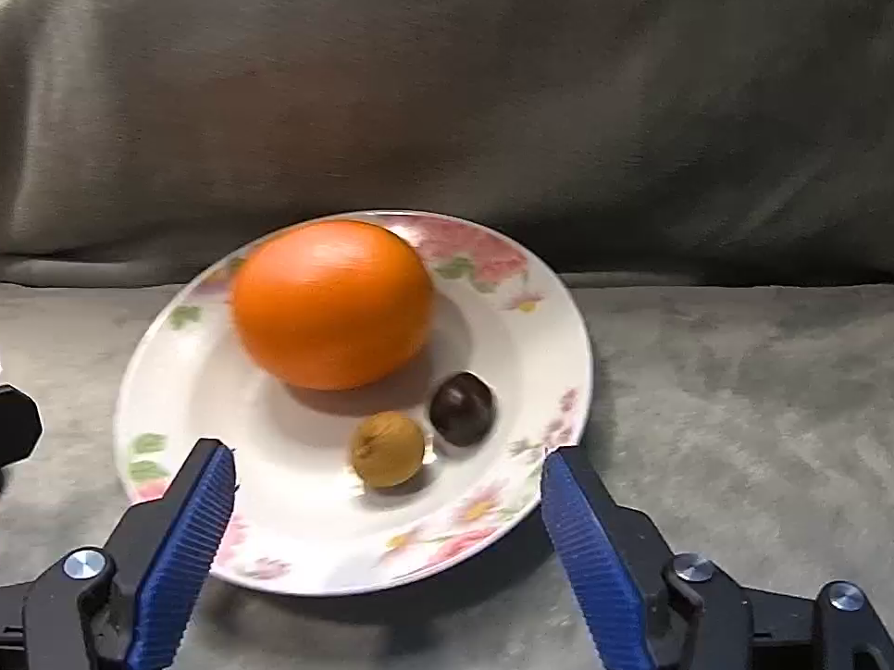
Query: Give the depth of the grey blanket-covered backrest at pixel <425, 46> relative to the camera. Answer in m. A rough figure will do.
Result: 0.20 metres.
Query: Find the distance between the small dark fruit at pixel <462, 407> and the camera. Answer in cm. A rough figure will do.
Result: 19 centimetres.
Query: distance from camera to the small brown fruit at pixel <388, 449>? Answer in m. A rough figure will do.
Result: 0.18 metres.
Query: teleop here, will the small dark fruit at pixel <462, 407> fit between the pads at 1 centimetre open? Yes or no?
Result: No.
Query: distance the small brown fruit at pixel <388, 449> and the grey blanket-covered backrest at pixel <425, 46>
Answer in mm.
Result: 148 millimetres.
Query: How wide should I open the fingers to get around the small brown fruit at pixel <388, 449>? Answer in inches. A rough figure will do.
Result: 1 inch.
